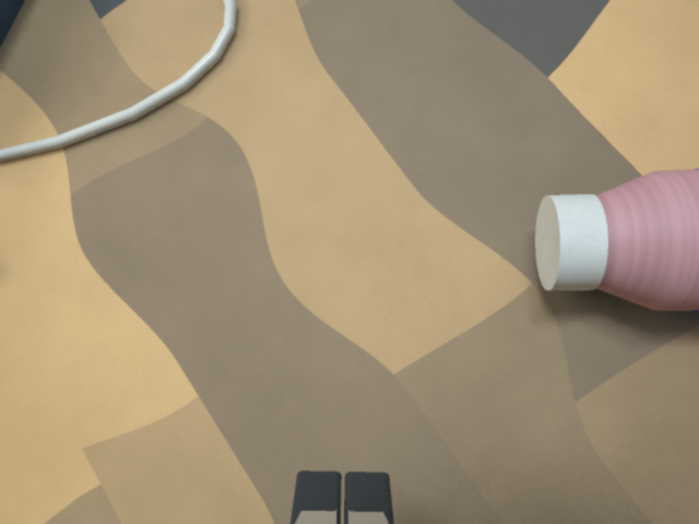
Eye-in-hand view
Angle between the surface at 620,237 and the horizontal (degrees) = 23
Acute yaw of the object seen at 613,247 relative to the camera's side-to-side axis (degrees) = 0
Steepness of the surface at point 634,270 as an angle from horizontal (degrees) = 45
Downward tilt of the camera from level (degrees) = 79
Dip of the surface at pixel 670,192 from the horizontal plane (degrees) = 38
